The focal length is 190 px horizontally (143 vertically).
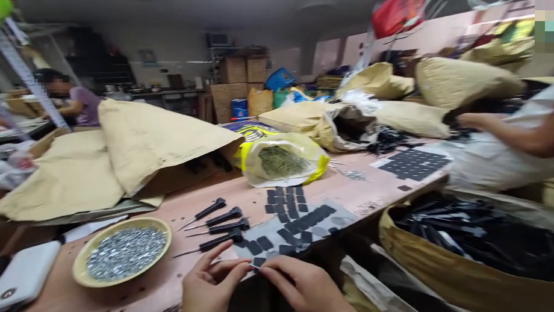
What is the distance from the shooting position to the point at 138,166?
611mm

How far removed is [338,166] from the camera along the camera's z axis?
80.7 cm

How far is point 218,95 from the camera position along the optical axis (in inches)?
102.23

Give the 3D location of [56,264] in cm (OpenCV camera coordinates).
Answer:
(-45.9, 30.4, 32.3)

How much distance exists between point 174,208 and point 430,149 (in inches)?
44.71

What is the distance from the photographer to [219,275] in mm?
275

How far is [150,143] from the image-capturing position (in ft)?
2.245

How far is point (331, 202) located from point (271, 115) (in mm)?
694

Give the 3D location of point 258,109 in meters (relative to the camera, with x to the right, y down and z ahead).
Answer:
(-0.270, -0.853, 2.577)

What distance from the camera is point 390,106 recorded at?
126.5cm

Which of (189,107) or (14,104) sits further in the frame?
(189,107)

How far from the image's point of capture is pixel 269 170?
2.495 feet

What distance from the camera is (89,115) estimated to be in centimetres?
142.1

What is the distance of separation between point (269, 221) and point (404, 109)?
4.025 ft

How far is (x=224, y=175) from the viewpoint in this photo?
0.715m

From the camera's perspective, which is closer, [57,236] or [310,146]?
[57,236]

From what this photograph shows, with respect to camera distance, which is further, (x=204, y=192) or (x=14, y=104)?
(x=14, y=104)

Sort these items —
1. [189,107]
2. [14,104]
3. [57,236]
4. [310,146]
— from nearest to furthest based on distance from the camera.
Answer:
1. [57,236]
2. [310,146]
3. [14,104]
4. [189,107]

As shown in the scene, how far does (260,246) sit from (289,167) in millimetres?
402

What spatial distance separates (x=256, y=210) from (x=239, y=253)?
155mm

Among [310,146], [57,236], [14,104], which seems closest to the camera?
[57,236]

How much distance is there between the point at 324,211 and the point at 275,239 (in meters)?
0.177

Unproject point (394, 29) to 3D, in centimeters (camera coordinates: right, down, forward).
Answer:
(78.1, -114.9, 144.1)
